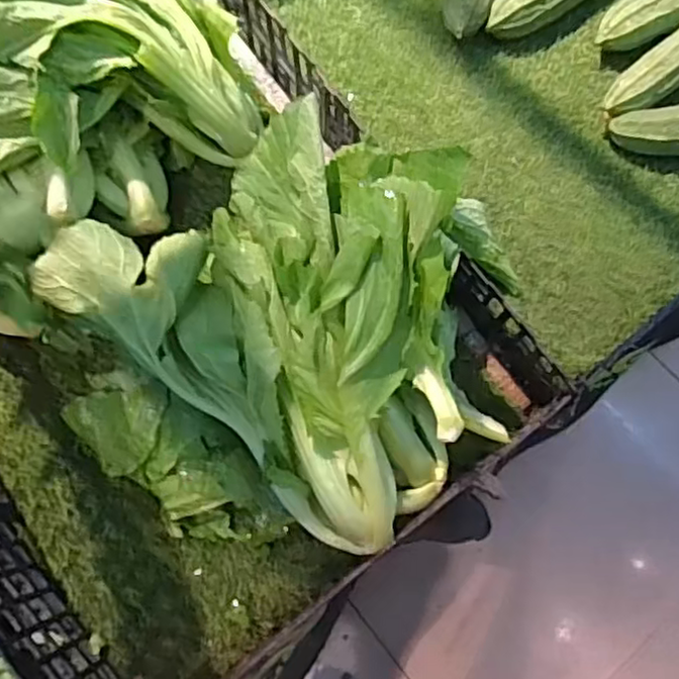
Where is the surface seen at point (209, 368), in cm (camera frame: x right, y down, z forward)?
(-9.8, 2.2, 54.0)

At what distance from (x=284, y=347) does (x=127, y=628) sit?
0.912 ft

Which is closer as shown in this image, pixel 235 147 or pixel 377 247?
pixel 377 247

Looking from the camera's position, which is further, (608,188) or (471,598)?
(471,598)

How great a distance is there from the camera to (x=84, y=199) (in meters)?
0.60

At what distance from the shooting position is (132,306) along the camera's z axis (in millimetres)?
565

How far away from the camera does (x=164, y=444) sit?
59.1cm

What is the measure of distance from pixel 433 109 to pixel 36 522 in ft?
1.79

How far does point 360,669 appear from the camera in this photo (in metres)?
1.22

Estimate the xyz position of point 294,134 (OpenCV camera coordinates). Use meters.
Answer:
(-0.034, -0.163, 0.550)

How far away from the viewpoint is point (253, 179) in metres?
0.60

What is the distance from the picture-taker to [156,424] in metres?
0.59

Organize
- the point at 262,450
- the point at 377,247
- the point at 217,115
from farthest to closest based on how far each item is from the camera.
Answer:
the point at 217,115 > the point at 262,450 > the point at 377,247

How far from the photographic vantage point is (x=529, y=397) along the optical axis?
638 millimetres

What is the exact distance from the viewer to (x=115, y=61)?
1.855 ft

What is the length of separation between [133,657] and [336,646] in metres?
0.72

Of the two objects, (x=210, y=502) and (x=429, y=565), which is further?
(x=429, y=565)

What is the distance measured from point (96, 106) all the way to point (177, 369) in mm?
230

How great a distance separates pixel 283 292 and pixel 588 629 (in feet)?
3.34

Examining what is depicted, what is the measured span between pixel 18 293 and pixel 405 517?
35.0 cm

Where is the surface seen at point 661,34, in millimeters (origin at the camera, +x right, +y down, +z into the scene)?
(341, -323, 683)

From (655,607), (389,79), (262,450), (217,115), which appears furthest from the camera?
(655,607)

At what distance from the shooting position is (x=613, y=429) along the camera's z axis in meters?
1.33
